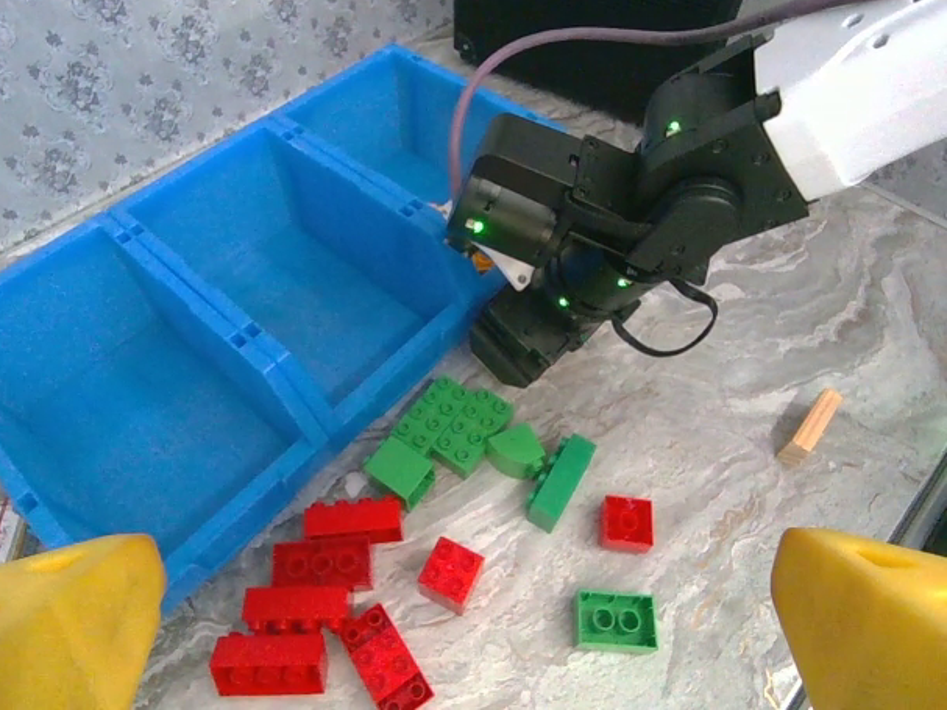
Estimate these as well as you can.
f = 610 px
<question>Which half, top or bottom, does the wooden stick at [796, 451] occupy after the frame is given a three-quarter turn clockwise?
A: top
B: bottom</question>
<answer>A</answer>
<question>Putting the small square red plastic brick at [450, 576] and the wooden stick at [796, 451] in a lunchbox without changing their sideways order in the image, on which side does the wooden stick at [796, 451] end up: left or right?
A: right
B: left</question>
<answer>A</answer>
